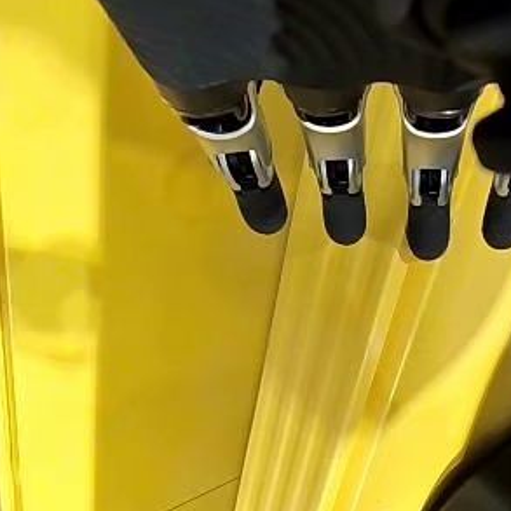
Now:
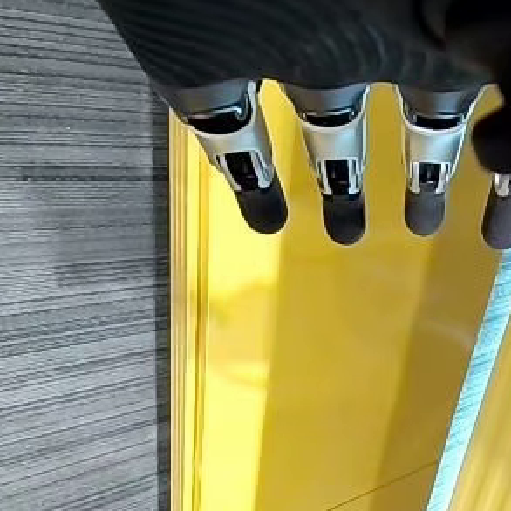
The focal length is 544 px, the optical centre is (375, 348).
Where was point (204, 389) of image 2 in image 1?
[15, 387]
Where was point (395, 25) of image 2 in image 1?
on the gripper
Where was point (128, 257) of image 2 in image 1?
out of view
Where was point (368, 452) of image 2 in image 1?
[228, 440]
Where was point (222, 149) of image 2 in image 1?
on the gripper
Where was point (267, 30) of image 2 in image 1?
on the gripper
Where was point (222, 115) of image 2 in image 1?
on the gripper
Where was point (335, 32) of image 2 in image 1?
on the gripper
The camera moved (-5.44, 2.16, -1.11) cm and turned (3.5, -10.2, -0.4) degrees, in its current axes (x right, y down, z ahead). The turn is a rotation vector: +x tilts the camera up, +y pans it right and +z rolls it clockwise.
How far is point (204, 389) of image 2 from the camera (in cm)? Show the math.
In image 1: (15, 387)
Lens distortion: small
With the camera's turn undone = (15, 387) rotated by (-3.5, 10.2, 0.4) degrees = (139, 414)
Parallax in x = 139 - 204 = -65 px
Pixels from centre = 139 - 375 = -236 px
Depth = (focal length × move right - pixels from centre × move ahead) / parallax = (544 × (-5.44) - (-236) × (-1.11)) / (-65) = (-2959.36 - 261.96) / (-65) = -3221.32 / (-65) = 49.6 cm
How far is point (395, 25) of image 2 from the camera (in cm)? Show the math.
In image 1: it moves with the camera, so can't triangulate
Depth ≈ 6.5 cm
